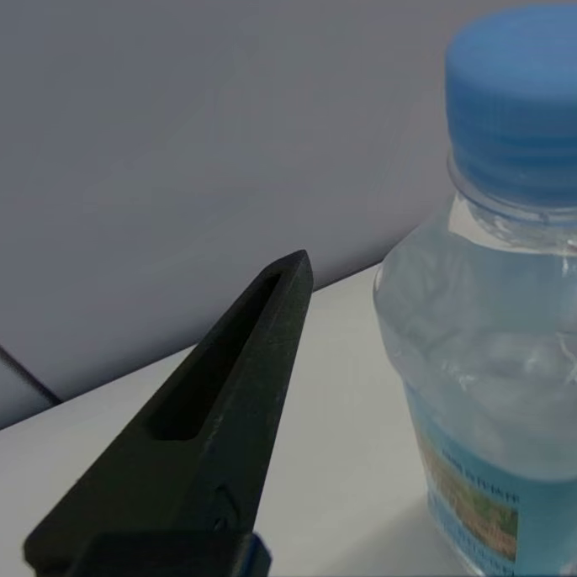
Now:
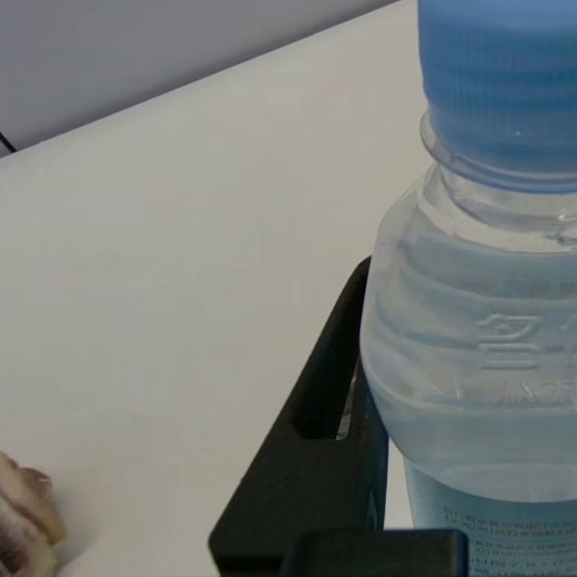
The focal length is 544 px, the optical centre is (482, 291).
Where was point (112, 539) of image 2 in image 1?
out of view
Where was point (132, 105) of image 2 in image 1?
hidden
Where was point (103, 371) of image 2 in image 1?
out of view
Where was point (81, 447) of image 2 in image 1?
out of view
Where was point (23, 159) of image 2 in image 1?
[67, 417]
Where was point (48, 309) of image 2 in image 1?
out of view
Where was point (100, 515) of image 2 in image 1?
out of view
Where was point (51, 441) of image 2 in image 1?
out of view
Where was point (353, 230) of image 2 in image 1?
out of view
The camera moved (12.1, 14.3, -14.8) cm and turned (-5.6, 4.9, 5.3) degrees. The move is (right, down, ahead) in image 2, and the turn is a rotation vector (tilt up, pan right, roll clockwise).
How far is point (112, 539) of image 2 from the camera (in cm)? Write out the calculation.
In image 1: out of view, so can't triangulate
Depth: about 21.9 cm
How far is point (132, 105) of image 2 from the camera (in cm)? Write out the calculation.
In image 1: hidden, so can't triangulate
Depth: about 41.3 cm
